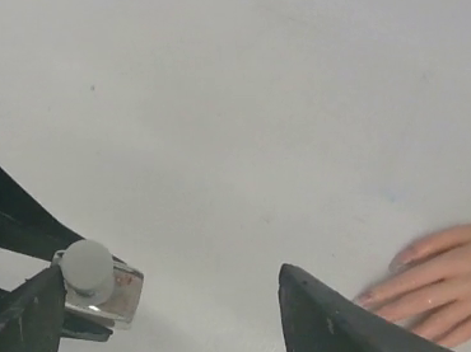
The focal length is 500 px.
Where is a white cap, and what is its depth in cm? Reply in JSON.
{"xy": [88, 263], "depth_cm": 14.7}
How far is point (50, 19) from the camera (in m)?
0.55
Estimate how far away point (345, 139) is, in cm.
48.0
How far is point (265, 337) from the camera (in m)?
0.43
